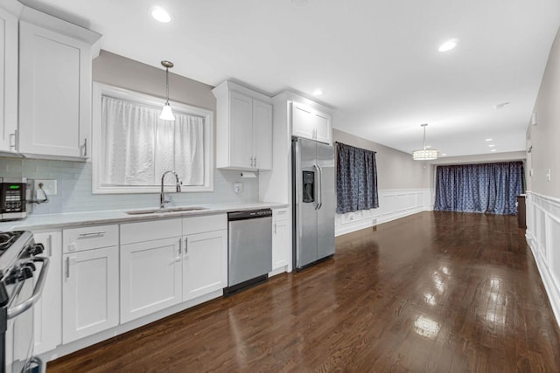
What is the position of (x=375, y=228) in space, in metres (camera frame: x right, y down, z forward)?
(2.53, 1.11, 6.23)

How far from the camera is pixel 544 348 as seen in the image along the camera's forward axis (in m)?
1.65

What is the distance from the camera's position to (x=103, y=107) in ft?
7.50

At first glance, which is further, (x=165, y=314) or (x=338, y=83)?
(x=338, y=83)

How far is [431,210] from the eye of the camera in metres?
10.6

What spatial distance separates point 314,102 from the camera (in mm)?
3561

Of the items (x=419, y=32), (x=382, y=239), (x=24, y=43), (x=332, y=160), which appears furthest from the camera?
(x=382, y=239)

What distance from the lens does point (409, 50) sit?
2.29 m

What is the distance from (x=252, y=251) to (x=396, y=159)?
7164 millimetres

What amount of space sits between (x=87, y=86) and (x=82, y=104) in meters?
0.15

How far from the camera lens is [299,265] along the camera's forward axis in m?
3.18

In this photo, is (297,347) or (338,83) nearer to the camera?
(297,347)

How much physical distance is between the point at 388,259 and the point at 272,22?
11.5 feet

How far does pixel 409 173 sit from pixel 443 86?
672cm

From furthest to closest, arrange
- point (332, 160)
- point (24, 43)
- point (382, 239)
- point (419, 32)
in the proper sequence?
point (382, 239), point (332, 160), point (419, 32), point (24, 43)

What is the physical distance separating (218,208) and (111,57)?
5.97 ft

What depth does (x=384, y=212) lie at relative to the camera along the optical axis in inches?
285

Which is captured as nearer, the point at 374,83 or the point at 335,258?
the point at 374,83

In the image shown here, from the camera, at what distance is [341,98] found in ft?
11.5

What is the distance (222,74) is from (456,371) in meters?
3.28

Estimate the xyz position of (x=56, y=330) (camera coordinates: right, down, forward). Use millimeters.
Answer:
(-1471, 950, 1551)

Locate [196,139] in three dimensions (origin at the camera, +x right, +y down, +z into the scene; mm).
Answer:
(-1042, -589, 2939)

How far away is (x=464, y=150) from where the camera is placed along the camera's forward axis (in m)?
8.09
